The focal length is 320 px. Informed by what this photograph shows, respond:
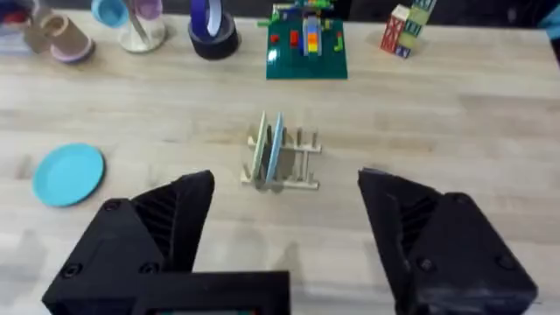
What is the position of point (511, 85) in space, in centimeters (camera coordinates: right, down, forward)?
(44.0, -13.1, 61.8)

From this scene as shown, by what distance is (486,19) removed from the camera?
63.50 inches

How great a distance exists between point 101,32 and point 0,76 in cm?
21.2

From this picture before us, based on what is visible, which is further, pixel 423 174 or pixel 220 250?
pixel 423 174

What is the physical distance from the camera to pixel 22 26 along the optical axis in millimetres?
649

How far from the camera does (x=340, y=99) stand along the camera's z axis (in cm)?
60.9

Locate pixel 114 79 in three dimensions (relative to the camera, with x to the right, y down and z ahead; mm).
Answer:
(-338, -147, 636)

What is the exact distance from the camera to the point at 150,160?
55.7cm

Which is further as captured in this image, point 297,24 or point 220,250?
point 297,24

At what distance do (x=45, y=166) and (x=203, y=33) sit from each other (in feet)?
1.185

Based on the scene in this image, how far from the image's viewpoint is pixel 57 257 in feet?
1.607

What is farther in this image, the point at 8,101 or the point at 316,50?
the point at 8,101

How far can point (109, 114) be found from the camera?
60.1cm

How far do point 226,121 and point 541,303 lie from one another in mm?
561

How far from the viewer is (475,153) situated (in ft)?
1.820

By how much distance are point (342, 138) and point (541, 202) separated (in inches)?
13.10

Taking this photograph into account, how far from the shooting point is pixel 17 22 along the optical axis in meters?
0.654

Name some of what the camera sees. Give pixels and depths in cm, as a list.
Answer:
- pale blue plate (276,153): 44.7 cm
